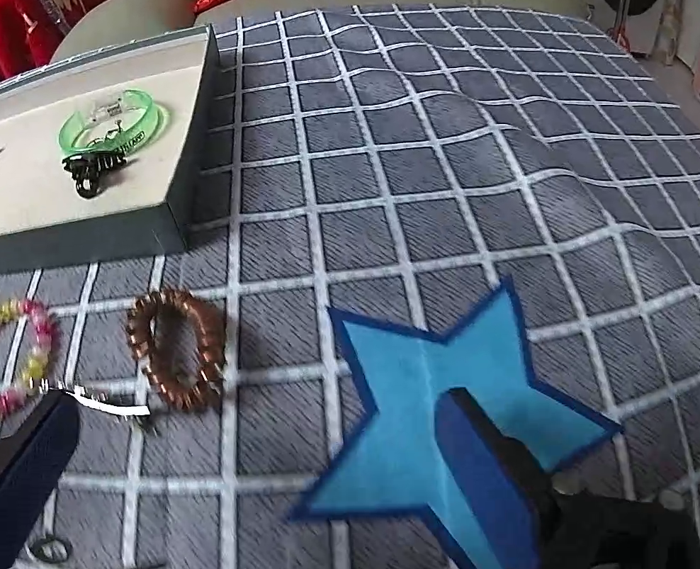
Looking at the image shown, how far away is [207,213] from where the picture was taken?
0.218 m

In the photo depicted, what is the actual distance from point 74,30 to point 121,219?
2.345ft

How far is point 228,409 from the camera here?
0.159 metres

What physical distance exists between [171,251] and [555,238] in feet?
0.640

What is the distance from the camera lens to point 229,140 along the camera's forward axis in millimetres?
254

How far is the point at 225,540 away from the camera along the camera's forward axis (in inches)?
5.16

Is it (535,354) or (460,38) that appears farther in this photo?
(460,38)

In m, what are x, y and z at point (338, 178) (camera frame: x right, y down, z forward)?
(-0.005, -0.057, 0.232)

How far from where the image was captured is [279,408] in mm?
161

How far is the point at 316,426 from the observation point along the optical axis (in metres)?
0.158

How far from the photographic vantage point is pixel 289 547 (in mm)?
132

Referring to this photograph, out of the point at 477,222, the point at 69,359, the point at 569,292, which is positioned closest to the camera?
the point at 69,359

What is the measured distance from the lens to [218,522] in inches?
5.31

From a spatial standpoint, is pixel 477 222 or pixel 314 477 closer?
pixel 314 477

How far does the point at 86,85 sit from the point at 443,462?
390mm

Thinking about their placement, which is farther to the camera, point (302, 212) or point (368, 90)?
point (368, 90)

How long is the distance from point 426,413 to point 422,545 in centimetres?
5.0

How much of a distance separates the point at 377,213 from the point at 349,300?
0.172 ft

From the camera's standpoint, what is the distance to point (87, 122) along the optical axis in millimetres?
260

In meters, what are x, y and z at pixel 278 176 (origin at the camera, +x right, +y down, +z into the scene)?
(-0.039, -0.059, 0.233)

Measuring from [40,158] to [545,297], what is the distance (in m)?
0.341

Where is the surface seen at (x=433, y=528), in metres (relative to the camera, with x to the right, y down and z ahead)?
(0.034, 0.085, 0.136)

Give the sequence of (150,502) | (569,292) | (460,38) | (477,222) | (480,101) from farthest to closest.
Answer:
(460,38)
(480,101)
(477,222)
(569,292)
(150,502)
